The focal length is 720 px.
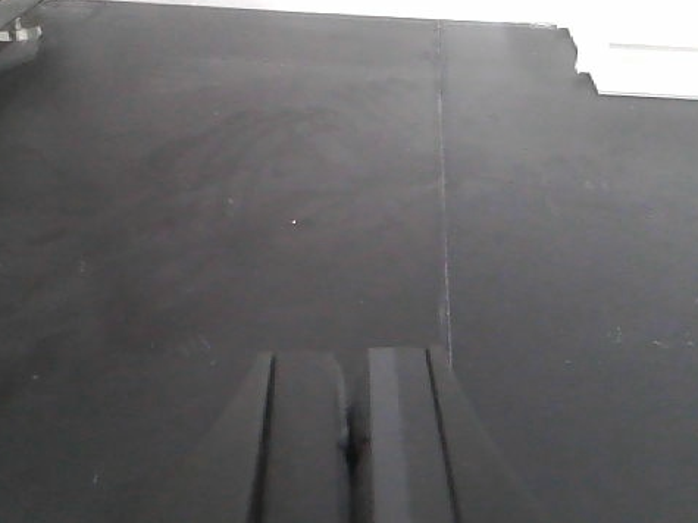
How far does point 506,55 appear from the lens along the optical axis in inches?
27.64

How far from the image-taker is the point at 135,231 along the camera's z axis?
43.5cm

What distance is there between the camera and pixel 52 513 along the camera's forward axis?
0.278 m

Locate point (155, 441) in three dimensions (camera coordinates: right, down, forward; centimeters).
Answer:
(-8.1, 7.5, 30.7)

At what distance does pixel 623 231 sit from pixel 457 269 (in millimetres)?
116

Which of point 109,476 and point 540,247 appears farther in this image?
point 540,247

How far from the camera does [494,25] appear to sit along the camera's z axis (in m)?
0.777

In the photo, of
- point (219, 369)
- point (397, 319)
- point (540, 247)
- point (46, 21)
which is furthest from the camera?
point (46, 21)

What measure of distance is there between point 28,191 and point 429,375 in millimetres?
431

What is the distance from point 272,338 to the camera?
36.1cm

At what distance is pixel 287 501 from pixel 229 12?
78.2 cm

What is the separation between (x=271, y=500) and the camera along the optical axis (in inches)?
3.20

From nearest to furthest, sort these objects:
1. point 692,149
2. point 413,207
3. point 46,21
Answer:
point 413,207
point 692,149
point 46,21

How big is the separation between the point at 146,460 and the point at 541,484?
0.521ft

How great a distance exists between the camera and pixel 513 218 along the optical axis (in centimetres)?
45.8

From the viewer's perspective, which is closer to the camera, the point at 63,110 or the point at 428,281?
the point at 428,281

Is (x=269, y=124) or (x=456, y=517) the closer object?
(x=456, y=517)

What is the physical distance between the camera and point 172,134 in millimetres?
543

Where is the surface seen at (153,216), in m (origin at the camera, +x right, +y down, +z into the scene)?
(-0.121, -0.028, 0.448)

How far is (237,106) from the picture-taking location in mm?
591

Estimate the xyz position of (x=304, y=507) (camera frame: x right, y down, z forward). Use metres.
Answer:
(-0.005, 0.027, 0.080)

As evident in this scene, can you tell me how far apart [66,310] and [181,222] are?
96 millimetres

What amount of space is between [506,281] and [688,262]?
0.368 feet
